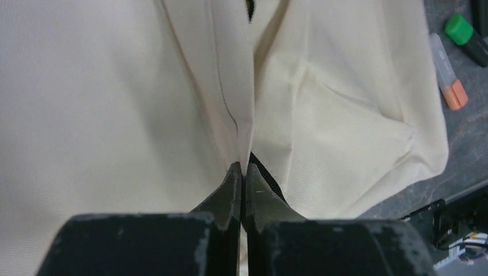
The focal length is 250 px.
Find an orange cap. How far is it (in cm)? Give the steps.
Position in the image: (454, 93)
Edge pixels: (445, 100), (464, 91)
Span in pixels = √((464 - 445)² + (100 - 91)²) = 21 px
True span ≈ 2.7 cm
Distance = focal length · true span / span in pixels = 250 · 2.7 / 21 = 32.1 cm
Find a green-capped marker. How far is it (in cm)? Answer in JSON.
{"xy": [460, 31], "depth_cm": 31.7}
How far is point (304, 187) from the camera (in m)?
0.21
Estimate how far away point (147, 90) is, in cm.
18.4
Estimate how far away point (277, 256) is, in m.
0.03
